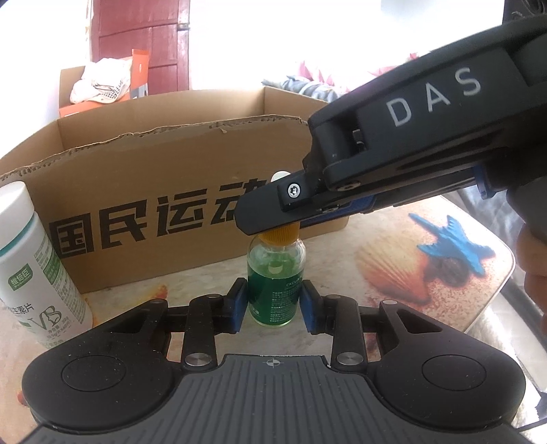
What's the distance from my viewpoint to the small green dropper bottle at (x=275, y=286), in cm? Digits only. 11.8
distance from camera to the open cardboard box at (x=178, y=212), in cm? Digits only. 15.6
Would you say pixel (x=179, y=255) sits under 26 centimetres away from the camera? Yes
Give me the depth of pixel (x=76, y=306). (Unit: cm) Digits only. 11.9
